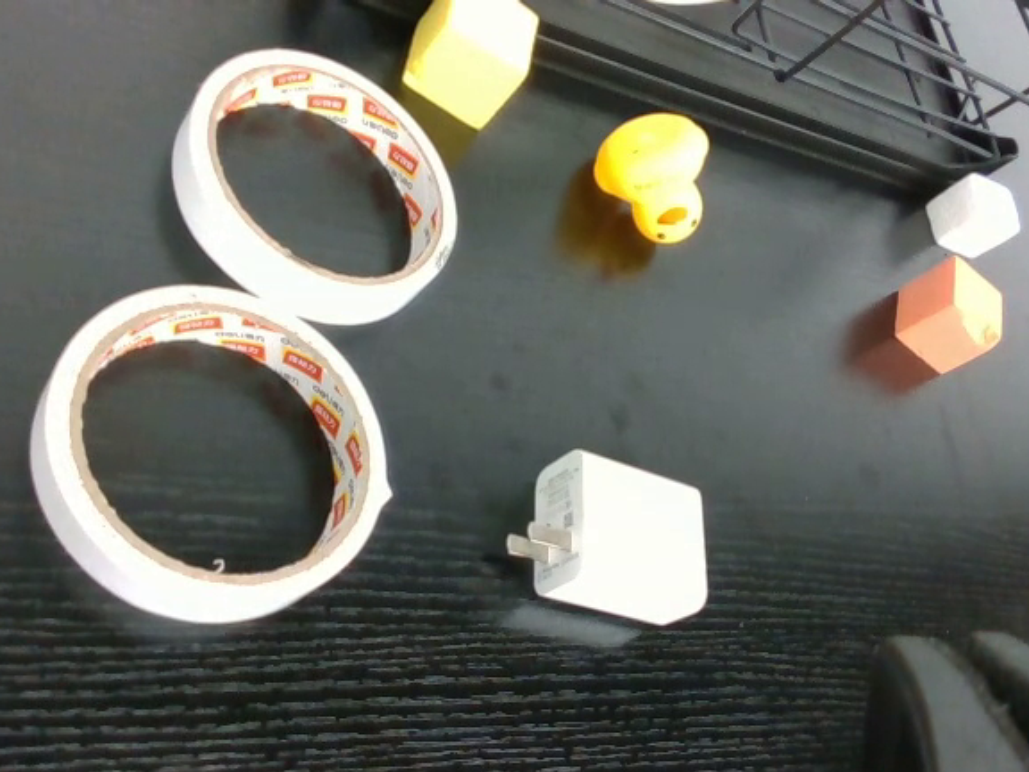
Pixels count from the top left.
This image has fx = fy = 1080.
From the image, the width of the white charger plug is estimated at 0.062 m.
